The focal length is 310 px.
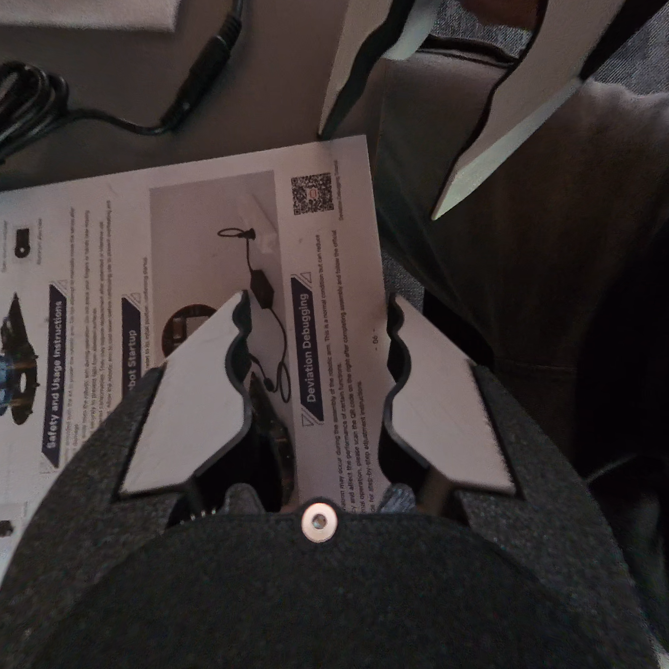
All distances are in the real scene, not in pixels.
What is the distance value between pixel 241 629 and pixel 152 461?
37 mm

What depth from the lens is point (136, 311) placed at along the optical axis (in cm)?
15.4

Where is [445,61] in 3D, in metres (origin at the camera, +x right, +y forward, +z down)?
(0.091, 0.249, -0.226)

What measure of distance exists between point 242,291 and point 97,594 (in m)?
0.110

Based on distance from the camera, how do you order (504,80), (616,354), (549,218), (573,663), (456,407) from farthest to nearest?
(549,218), (616,354), (504,80), (456,407), (573,663)

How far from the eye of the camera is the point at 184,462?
0.211ft

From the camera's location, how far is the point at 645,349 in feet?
0.673

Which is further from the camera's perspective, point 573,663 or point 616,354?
point 616,354

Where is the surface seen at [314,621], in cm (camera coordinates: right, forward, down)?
(-0.3, 4.3, 3.9)

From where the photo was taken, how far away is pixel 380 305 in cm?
14.8

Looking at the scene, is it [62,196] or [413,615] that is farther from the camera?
[62,196]

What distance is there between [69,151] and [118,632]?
8.81 inches

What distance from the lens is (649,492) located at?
20.7 cm

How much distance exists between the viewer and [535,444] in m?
0.071

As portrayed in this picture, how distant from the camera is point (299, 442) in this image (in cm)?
14.4

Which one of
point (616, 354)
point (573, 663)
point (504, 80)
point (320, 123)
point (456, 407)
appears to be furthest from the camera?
point (616, 354)

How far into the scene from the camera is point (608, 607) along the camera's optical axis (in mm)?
49

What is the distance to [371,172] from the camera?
0.519 ft

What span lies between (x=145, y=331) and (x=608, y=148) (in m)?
0.350

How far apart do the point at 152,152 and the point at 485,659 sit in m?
0.220

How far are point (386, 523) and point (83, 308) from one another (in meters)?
0.179

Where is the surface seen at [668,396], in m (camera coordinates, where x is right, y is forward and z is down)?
(0.195, 0.189, 0.036)

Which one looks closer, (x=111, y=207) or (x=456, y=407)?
(x=456, y=407)
